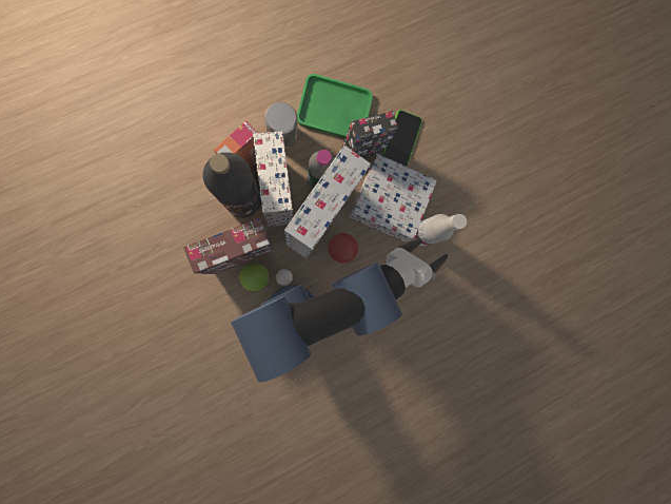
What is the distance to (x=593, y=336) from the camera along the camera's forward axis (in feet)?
3.347

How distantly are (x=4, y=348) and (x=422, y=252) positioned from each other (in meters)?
1.003

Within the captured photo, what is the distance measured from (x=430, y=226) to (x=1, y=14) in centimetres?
112.7

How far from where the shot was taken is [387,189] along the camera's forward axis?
35.81 inches

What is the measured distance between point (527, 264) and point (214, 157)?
82.7 centimetres

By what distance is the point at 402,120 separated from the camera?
3.253ft

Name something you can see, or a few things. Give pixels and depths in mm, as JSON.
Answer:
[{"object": "box", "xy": [273, 178], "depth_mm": 749}, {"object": "tray", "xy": [332, 104], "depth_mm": 979}]

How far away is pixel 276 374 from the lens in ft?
1.901

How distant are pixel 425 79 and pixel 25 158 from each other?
39.36 inches

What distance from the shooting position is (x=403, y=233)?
907 millimetres

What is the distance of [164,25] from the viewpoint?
0.947 m

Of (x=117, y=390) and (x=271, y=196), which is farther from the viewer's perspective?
(x=117, y=390)

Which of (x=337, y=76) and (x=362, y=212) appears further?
(x=337, y=76)

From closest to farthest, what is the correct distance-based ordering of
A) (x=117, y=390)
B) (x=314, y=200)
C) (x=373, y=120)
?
1. (x=314, y=200)
2. (x=373, y=120)
3. (x=117, y=390)

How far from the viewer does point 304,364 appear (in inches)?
36.66

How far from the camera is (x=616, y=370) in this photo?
3.350 ft

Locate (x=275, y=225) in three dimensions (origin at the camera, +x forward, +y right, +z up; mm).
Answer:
(931, -147, 66)

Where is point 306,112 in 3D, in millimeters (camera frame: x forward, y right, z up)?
(970, -75, 356)
